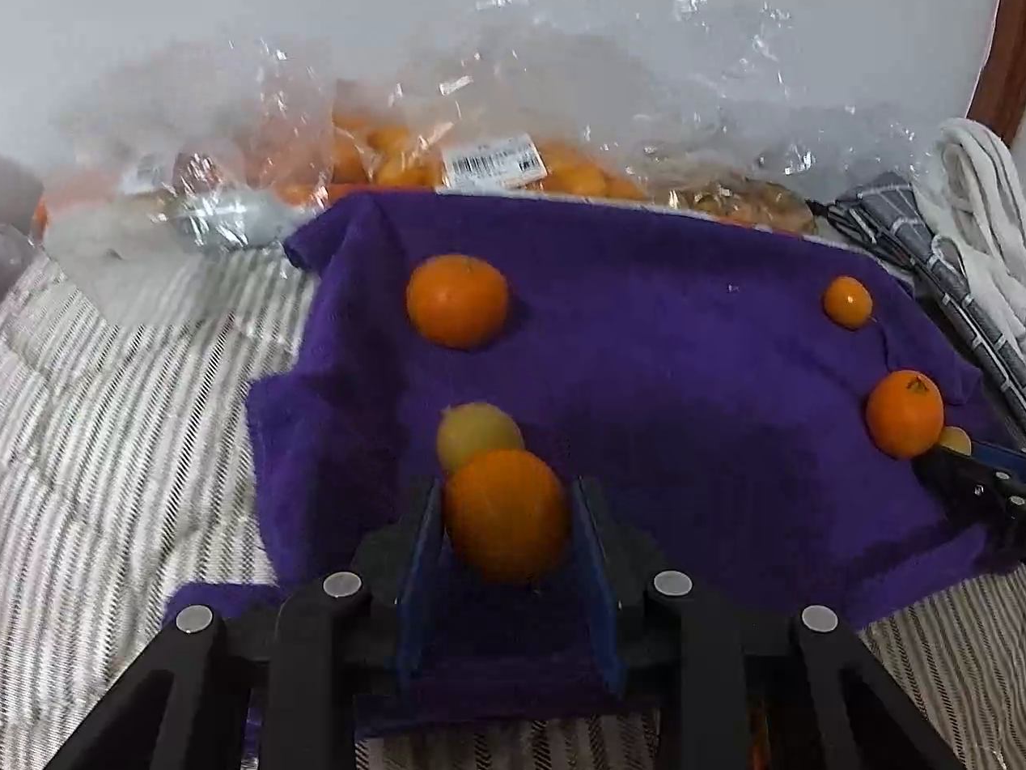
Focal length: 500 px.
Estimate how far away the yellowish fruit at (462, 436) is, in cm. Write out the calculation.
Physical span ≈ 2.3 cm
Opposite edges: (436, 446), (512, 419)
Span in pixels = √((512 - 436)² + (446 - 419)²) = 81 px
Depth = focal length × physical span / span in pixels = 500 × 2.3 / 81 = 14.2 cm
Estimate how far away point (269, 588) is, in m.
0.084
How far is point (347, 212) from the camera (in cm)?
20.6
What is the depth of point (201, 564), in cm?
12.2
